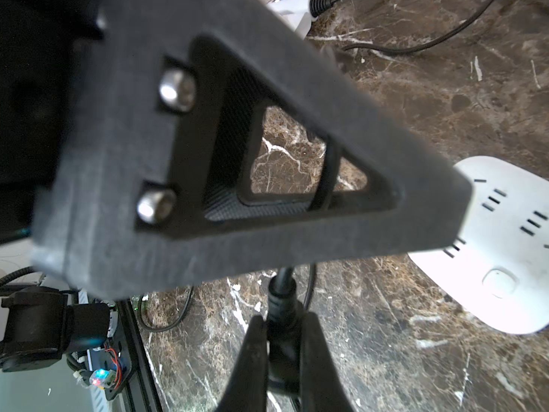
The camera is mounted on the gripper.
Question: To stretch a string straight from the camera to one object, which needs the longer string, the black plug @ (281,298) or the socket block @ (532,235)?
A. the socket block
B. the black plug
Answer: A. the socket block

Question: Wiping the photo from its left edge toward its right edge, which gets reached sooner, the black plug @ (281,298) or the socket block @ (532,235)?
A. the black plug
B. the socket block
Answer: A. the black plug

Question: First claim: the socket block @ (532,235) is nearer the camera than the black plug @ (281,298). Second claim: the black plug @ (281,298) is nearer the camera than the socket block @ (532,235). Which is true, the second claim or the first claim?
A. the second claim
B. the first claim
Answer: A. the second claim

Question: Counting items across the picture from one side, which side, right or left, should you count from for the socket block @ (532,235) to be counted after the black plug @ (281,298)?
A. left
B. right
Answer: A. left

